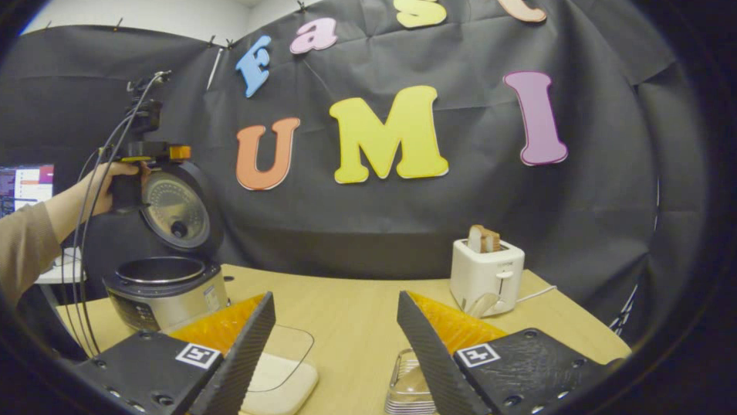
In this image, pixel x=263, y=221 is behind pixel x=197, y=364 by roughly 85.5 centimetres.
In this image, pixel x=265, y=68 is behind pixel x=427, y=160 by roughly 27.0 centimetres.
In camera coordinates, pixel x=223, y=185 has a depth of 99.1 centimetres.
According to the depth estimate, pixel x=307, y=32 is 88.6 centimetres from the camera.
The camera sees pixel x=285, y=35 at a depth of 94.8 centimetres.
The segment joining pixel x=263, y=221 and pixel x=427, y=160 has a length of 64.0 centimetres.
